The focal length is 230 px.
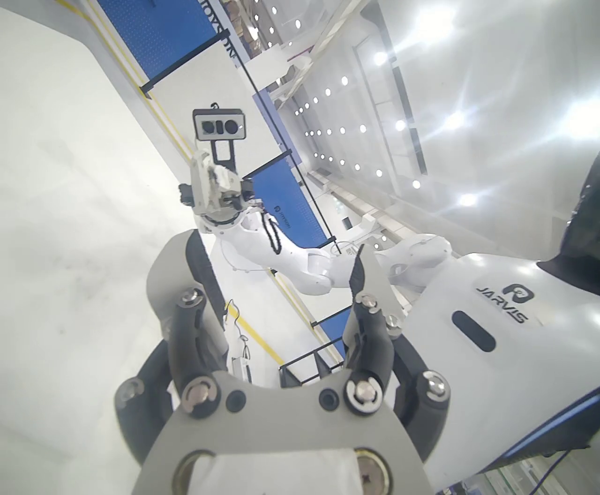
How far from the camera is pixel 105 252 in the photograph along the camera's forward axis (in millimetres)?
307

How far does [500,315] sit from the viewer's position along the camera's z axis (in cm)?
28.7

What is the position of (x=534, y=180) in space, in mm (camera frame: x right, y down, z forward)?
(3430, -941, 2896)

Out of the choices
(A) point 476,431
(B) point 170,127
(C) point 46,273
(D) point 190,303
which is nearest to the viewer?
(D) point 190,303

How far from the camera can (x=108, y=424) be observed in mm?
213

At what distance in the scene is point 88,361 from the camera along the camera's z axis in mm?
223

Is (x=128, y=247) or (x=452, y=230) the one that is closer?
(x=128, y=247)

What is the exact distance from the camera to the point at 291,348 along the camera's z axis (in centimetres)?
285.4

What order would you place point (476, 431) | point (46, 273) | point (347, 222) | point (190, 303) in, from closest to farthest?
point (190, 303), point (46, 273), point (476, 431), point (347, 222)

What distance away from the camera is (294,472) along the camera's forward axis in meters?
0.05

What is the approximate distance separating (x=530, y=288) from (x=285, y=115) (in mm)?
8872

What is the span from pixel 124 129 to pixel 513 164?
4.59m

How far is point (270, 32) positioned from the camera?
6.20 metres

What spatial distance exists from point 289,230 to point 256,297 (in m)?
1.21

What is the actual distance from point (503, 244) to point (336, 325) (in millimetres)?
3410

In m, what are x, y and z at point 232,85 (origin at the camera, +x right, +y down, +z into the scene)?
(-0.650, -1.796, 2.420)

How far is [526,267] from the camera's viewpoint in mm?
327

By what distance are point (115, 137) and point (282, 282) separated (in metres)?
3.71

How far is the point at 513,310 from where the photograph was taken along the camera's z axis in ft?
0.92

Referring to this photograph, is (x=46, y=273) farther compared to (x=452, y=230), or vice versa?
(x=452, y=230)

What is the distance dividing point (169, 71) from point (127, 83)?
0.45 m

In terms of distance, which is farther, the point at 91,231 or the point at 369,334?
the point at 91,231

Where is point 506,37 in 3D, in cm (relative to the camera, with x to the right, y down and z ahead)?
(262.0, -255.9, 233.5)
